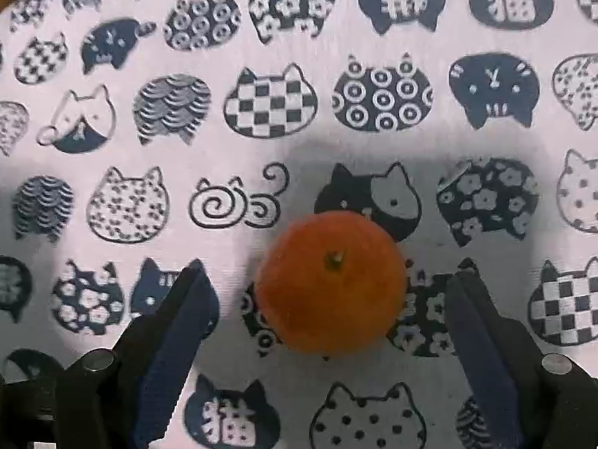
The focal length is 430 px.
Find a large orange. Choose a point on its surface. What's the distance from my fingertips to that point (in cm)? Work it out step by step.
Where the fingertips would meet: pixel (328, 288), depth ≈ 12.9 cm
Large orange: pixel (329, 283), depth ≈ 11.4 cm
Ahead = object depth - fingertip depth = 11.4 - 12.9 = -1.5 cm
Right of the fingertips ≈ 0.0 cm
Down from the fingertips ≈ -0.6 cm
Straight-line distance = sqrt(ahead^2 + right^2 + down^2) = sqrt((-1.5)^2 + 0.0^2 + (-0.6)^2) = 1.6 cm
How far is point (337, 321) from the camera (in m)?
0.115
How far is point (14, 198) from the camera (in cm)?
17.7
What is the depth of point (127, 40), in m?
0.198
